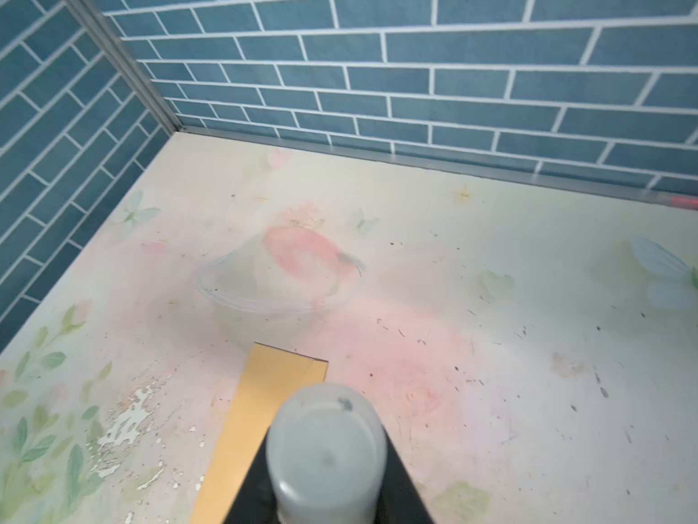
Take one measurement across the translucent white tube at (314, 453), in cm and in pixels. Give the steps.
Real size ≈ 2.5 cm
Opposite edges: (266, 453), (386, 453)
Apparent size = 386 − 266 = 120 px
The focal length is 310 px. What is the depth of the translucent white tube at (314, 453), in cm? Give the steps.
Depth = focal length × real size ÷ apparent size = 310 × 2.5 ÷ 120 = 6.5 cm
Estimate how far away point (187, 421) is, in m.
0.398
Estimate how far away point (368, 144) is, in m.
0.553
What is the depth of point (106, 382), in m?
0.458
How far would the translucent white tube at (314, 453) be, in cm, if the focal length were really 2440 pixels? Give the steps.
Depth = focal length × real size ÷ apparent size = 2440 × 2.5 ÷ 120 = 50.8 cm
